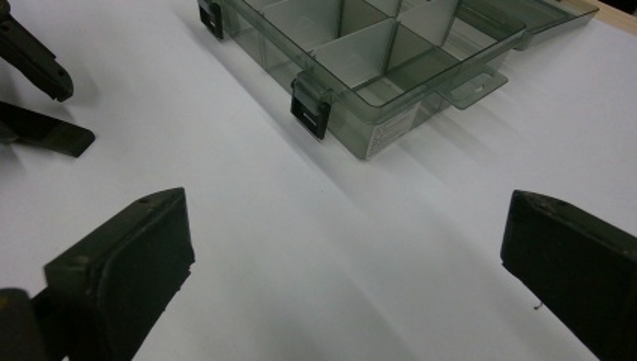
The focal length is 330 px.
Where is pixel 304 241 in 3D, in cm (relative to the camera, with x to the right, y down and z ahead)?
(-0.6, 2.9, 15.3)

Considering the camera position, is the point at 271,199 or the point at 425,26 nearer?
the point at 271,199

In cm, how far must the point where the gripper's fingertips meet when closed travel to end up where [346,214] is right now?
5.1

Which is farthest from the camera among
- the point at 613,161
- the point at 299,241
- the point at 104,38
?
the point at 104,38

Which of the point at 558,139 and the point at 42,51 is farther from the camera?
the point at 558,139

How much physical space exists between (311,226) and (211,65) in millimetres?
138

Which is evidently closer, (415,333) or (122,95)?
(415,333)

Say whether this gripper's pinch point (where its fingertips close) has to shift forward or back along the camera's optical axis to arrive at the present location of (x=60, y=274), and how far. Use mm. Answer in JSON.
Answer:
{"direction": "back", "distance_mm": 59}

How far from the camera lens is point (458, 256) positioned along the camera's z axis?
0.15 m

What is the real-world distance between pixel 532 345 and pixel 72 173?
0.23 metres

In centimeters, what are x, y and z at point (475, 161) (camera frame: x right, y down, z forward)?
(9.0, -1.0, 18.6)

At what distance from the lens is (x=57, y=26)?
0.24 meters

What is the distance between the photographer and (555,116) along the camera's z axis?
0.21 m

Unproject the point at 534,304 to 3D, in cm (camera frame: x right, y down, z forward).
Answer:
(9.5, 5.5, 14.2)

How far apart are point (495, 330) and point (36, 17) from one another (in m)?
0.35

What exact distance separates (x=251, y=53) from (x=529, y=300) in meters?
0.21

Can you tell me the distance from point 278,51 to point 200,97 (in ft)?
0.19

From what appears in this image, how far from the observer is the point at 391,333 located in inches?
5.23

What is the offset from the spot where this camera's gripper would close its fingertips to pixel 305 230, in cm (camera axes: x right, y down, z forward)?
(-1.5, 1.8, 4.4)

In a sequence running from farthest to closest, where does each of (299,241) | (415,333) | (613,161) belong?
(613,161) → (299,241) → (415,333)

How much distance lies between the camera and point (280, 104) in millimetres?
204

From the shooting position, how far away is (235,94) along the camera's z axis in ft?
0.68

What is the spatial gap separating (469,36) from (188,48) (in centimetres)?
19.8

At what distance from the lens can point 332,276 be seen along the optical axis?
14.5cm

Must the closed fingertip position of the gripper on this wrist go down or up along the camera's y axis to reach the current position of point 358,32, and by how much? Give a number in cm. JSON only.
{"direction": "up", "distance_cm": 8.7}

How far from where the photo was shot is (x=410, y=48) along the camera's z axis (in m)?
0.19

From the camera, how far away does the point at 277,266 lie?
0.15 m
